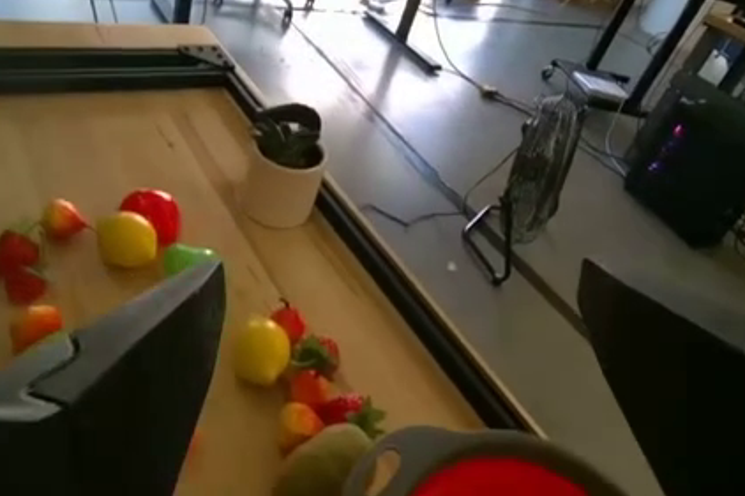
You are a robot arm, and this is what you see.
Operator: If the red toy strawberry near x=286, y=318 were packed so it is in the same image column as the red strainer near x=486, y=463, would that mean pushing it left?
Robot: no
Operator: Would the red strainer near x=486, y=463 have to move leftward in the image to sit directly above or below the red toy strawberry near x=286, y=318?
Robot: yes
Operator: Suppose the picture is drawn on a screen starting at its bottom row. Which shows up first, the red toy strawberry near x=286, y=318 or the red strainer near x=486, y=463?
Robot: the red strainer
